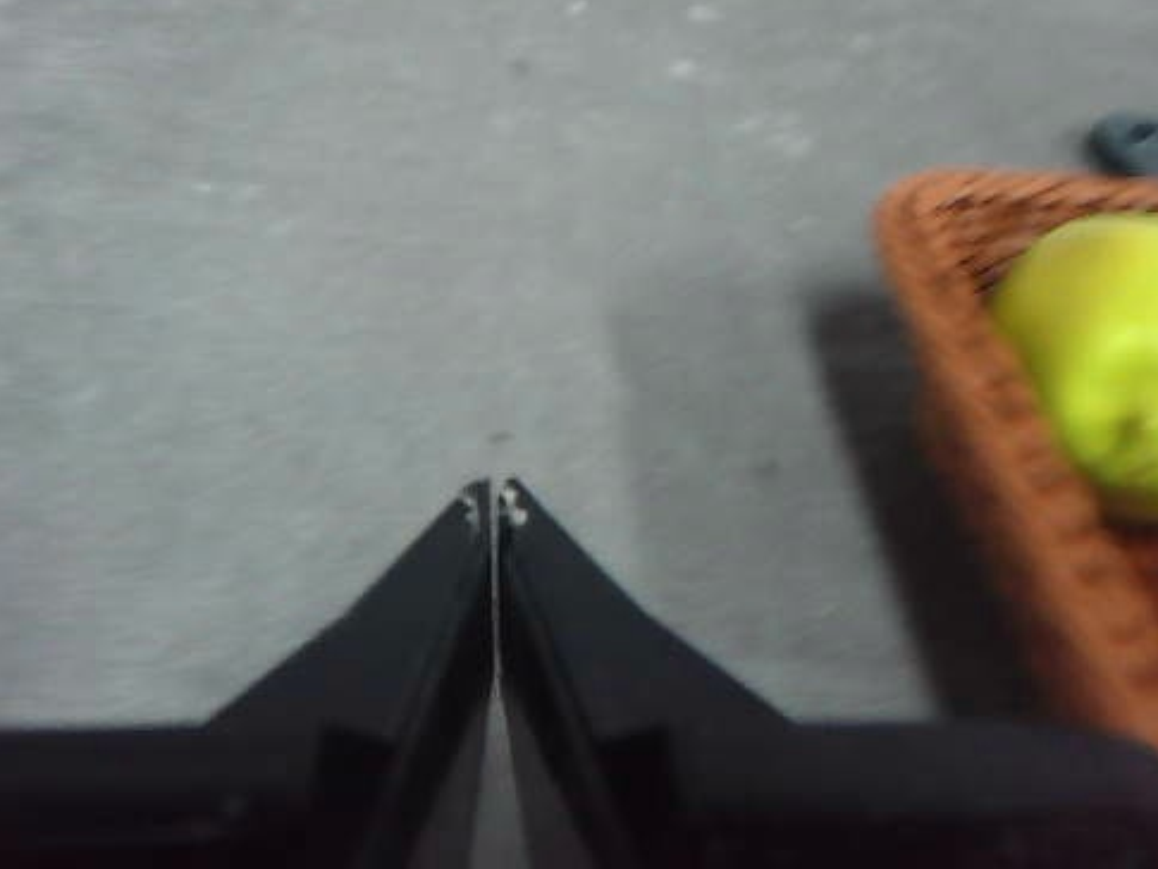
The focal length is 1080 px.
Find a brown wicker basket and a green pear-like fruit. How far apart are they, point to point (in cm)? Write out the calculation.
Brown wicker basket: pixel (1128, 612), depth ~ 18.2 cm
Green pear-like fruit: pixel (1116, 309), depth ~ 23.3 cm
Offset across the image ~ 5.7 cm
Depth offset = 23.3 - 18.2 = 5.1 cm
Total distance = sqrt(offset across the image**2 + depth offset**2) = sqrt(5.7**2 + 5.1**2) = 7.6 cm
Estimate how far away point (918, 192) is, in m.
0.292
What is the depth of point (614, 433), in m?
0.301
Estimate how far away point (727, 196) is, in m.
0.413
